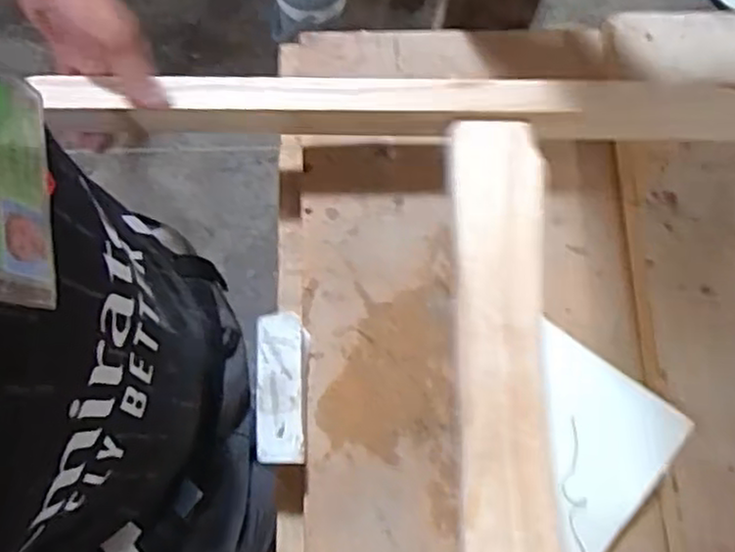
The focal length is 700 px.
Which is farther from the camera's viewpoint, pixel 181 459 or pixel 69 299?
pixel 181 459

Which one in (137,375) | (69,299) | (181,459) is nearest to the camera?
(69,299)

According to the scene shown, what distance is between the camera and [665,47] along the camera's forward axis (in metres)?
0.694

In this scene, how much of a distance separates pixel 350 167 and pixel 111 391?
1.160 feet

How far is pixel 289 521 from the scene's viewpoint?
629 millimetres

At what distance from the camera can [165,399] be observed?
0.490 metres

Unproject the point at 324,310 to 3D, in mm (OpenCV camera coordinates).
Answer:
(-40, 32, 642)

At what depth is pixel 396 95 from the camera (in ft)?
1.937

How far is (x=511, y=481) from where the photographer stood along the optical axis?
0.529 meters

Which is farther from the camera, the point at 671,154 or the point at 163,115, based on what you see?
the point at 671,154

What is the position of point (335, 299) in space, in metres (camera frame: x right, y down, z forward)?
(-0.030, 0.021, 0.645)

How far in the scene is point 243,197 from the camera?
158.0 centimetres

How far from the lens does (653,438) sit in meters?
0.583

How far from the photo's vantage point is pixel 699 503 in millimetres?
578

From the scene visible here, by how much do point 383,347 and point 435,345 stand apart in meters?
0.047

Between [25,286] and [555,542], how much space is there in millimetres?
412

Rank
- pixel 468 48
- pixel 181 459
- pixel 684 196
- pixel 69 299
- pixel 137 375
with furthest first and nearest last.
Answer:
pixel 468 48
pixel 684 196
pixel 181 459
pixel 137 375
pixel 69 299

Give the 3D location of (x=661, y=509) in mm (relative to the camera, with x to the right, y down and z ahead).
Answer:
(242, 192, 581)

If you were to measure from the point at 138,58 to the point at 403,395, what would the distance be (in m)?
0.366

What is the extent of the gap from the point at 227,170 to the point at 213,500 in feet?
3.337

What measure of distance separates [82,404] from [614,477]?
425 millimetres

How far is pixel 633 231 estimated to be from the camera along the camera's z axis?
638 mm
